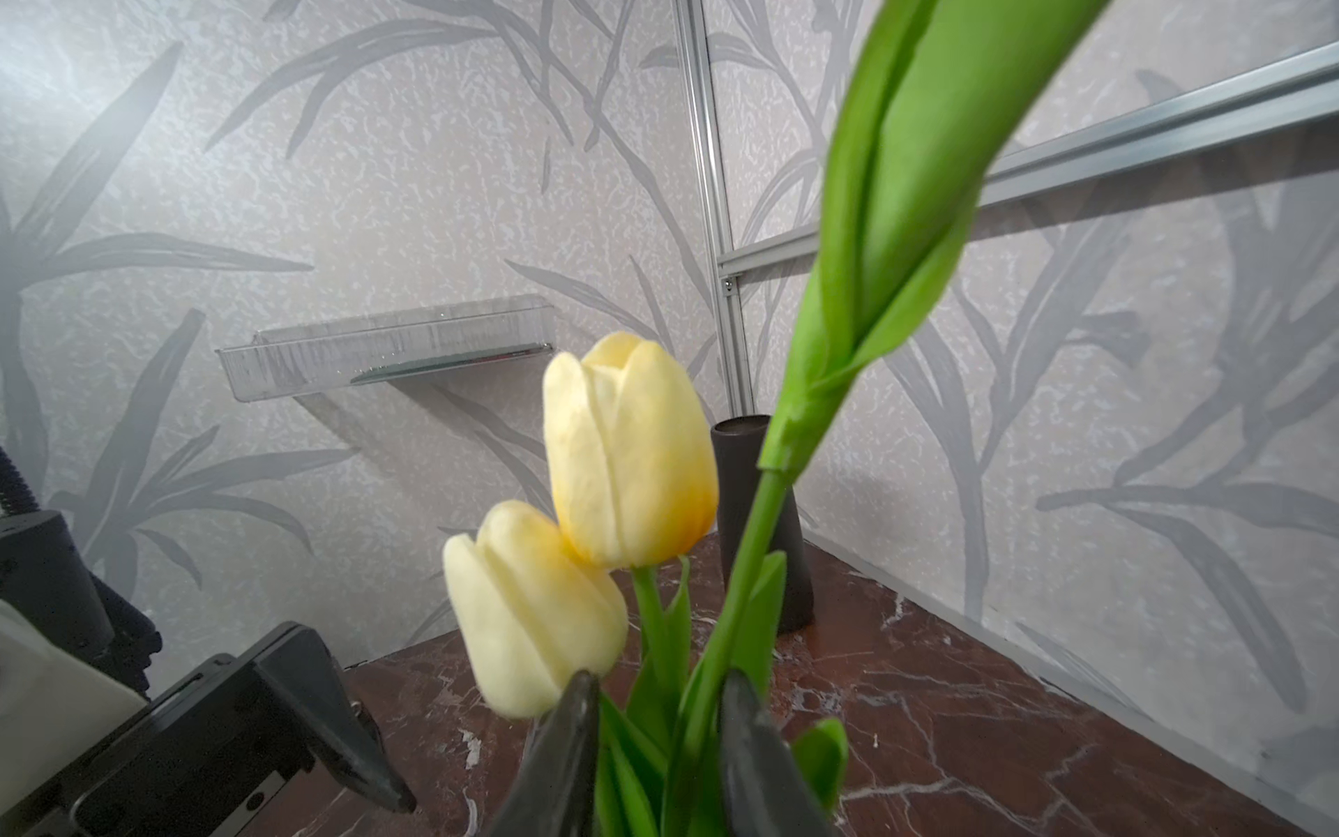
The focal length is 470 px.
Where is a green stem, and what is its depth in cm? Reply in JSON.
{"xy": [769, 498], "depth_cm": 7.7}
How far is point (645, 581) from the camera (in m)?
0.100
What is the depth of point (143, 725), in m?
0.169
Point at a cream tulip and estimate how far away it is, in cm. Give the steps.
Position in the image: (625, 423)
Edges: (609, 335), (648, 564)
Size in pixels = sqrt((648 - 609)**2 + (564 - 335)**2) = 232 px
True size ~ 4.5 cm
Distance = focal length * true size / size in pixels = 470 * 4.5 / 232 = 9.1 cm
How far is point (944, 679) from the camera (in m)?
0.417
